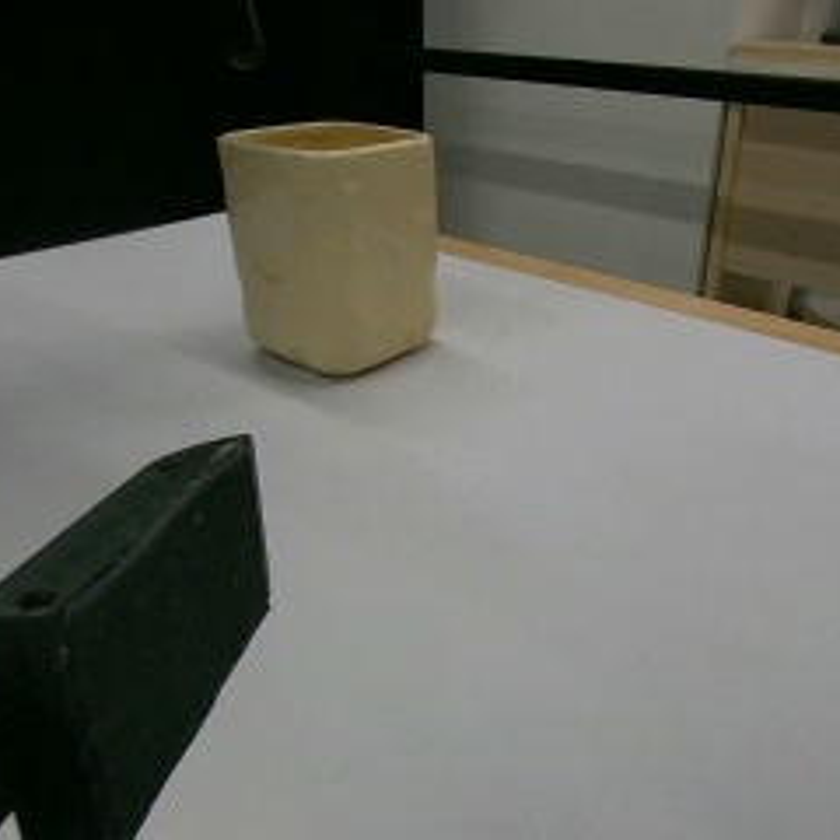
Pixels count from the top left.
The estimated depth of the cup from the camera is 345 millimetres.
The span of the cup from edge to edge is 97 millimetres.
